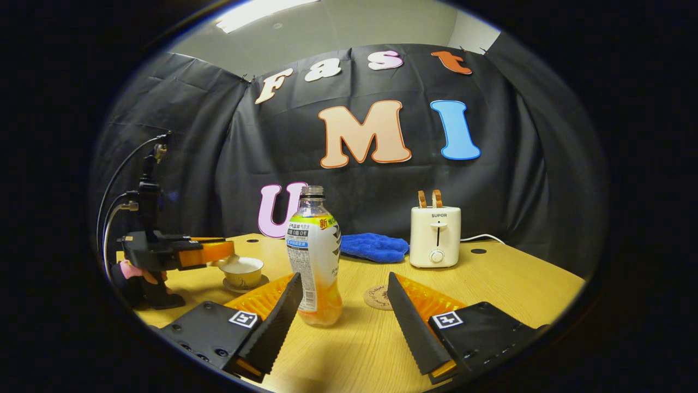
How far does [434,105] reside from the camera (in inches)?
23.21

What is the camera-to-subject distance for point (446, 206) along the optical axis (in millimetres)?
597

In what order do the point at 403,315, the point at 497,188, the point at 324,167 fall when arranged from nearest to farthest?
the point at 403,315 → the point at 497,188 → the point at 324,167

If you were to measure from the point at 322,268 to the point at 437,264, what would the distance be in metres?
0.33

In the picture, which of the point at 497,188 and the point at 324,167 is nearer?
the point at 497,188

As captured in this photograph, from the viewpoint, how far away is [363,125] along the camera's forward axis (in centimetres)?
71.2

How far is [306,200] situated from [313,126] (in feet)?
2.48

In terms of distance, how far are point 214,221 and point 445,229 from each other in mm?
1255

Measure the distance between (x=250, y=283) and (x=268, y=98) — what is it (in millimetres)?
1288

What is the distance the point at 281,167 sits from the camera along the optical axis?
872 mm

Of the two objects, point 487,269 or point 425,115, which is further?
point 425,115

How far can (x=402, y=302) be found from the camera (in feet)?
0.32

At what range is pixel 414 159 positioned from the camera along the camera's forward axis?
643 millimetres

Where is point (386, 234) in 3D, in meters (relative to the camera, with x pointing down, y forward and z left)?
(0.157, 0.688, -0.152)

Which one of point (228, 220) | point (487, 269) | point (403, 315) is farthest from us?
point (228, 220)

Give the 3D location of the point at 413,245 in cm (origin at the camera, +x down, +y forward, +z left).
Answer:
(12.9, 41.4, -16.4)

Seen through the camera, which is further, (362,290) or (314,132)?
(314,132)

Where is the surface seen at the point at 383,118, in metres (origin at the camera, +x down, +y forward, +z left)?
(-0.411, 0.679, -0.147)

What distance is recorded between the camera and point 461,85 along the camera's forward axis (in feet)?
1.72

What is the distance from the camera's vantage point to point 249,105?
0.96 m

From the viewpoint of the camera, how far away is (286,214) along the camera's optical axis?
84.8cm

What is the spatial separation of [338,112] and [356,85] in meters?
0.21

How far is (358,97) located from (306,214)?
80.8 cm
